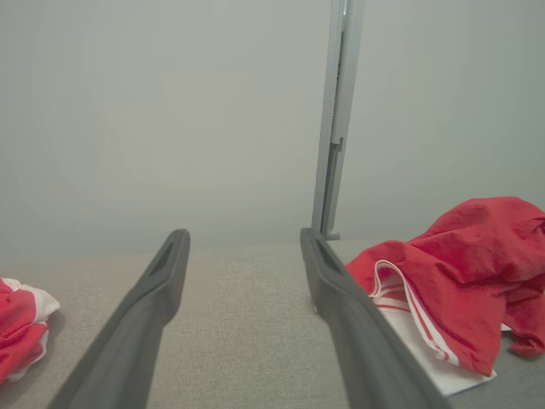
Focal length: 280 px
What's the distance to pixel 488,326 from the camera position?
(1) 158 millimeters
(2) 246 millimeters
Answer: (2)
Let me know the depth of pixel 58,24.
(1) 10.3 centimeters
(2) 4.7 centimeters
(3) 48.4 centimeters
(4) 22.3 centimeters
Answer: (3)
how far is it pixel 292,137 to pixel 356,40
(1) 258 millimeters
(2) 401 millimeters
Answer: (1)
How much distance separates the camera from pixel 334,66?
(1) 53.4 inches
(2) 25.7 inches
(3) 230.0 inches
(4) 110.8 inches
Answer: (2)
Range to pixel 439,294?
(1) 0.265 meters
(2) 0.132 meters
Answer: (1)
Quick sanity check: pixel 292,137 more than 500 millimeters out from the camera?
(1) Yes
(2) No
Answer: (1)
